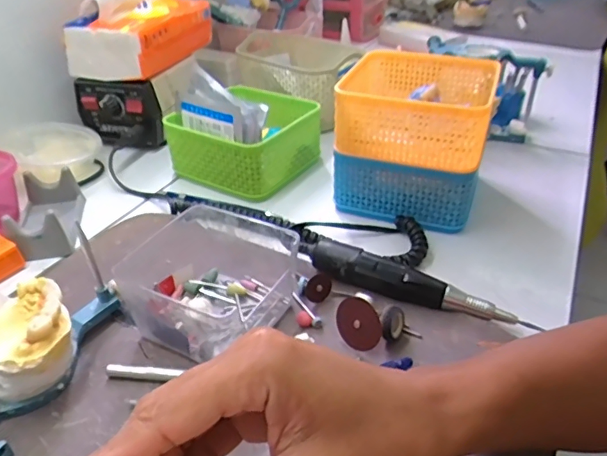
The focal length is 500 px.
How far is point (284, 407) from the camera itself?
0.185 m

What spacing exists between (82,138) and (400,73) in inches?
13.99

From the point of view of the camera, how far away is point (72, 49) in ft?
1.838

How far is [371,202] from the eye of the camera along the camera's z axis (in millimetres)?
468

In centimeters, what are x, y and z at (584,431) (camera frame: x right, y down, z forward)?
(15.3, 11.1, 27.3)

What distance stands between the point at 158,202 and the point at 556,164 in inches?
17.39

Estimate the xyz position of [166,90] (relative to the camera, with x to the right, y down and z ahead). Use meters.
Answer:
(-0.164, -0.165, 0.600)

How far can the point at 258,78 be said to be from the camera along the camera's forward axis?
25.97 inches

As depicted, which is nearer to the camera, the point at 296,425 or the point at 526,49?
the point at 296,425

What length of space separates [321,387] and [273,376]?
0.061ft

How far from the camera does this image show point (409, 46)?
905 millimetres

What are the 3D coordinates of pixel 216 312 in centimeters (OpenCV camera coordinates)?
(-6.5, 6.3, 37.5)

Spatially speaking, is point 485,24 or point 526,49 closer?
point 526,49

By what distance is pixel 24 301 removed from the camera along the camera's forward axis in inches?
12.71

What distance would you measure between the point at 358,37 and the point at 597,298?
102.9cm

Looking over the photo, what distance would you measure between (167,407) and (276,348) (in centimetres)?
4.4

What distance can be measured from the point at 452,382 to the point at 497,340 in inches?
5.71

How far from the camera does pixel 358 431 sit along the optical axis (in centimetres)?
18.6

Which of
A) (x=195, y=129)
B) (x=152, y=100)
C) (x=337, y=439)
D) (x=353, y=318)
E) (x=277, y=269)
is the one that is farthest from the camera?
(x=152, y=100)

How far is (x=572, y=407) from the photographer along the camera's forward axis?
26.2cm

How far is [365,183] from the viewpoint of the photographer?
46.0cm

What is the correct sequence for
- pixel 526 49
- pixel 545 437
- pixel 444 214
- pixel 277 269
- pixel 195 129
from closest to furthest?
pixel 545 437
pixel 277 269
pixel 444 214
pixel 195 129
pixel 526 49

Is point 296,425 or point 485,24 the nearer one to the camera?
point 296,425
